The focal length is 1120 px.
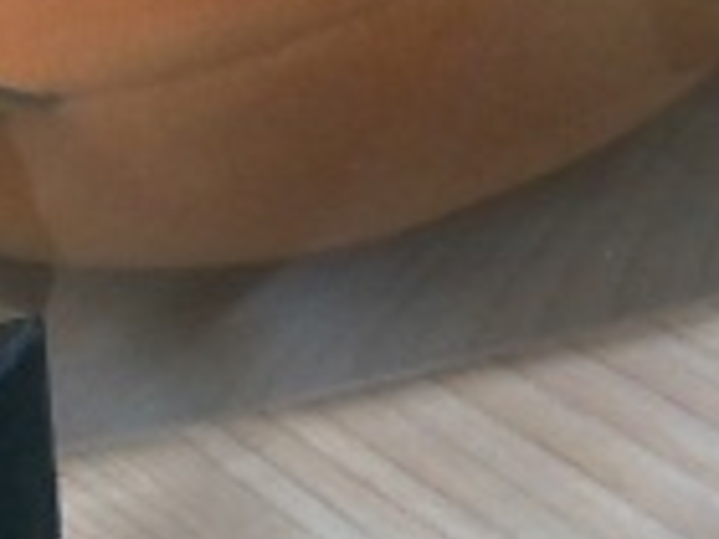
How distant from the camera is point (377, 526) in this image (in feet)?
0.41

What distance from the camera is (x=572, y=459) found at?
124 mm

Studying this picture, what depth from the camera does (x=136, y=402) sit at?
13.5 centimetres

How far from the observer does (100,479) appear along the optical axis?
133mm

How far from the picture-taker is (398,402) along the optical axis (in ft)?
0.43

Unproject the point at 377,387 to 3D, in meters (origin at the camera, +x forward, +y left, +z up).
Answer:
(0.133, -0.002, -0.014)

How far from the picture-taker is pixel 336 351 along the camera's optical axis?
5.23 inches

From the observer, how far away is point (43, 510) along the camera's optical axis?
9.2cm

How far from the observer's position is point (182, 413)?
5.35 inches

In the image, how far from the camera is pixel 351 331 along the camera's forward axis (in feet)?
0.43
